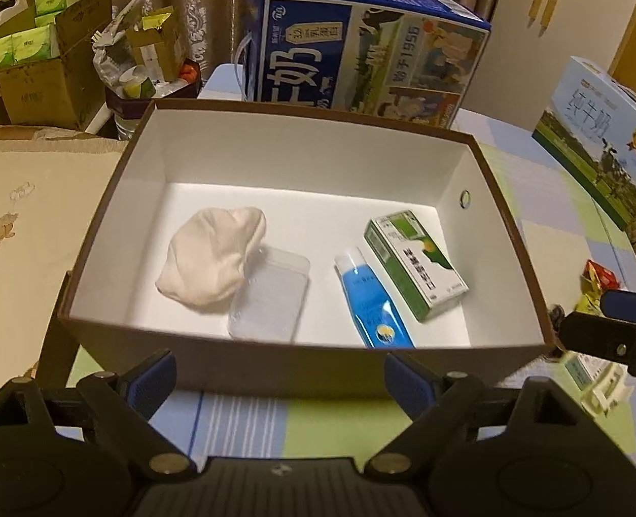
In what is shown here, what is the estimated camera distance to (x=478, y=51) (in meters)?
0.387

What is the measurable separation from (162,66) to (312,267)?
868 mm

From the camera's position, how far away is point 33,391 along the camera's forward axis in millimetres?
70

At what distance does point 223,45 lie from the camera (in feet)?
4.634

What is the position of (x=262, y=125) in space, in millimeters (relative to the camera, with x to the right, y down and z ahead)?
(-54, -134, 360)

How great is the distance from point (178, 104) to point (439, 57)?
0.302 m

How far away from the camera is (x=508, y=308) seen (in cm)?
29.9

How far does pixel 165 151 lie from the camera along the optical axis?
0.374 meters

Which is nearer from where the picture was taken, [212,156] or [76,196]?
[212,156]

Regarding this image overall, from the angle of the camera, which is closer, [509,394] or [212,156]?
[509,394]

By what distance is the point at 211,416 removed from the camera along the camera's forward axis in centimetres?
27.5

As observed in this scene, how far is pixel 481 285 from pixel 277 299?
199 millimetres

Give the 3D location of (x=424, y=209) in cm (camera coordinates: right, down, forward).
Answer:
(13.4, -6.1, 45.9)

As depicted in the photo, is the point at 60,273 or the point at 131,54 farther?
the point at 131,54

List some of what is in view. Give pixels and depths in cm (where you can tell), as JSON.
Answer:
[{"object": "open box", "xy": [520, 266], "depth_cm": 28.7}, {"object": "blue tube", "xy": [368, 296], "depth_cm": 34.8}, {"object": "clear plastic tray", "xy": [269, 296]}, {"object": "green-and-white carton", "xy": [415, 266], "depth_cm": 36.5}, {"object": "crumpled white cloth", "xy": [214, 257], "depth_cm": 31.5}]

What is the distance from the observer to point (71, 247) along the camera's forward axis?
65.1cm

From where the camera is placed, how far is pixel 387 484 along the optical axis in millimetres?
56

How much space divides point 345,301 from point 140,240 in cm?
20.8
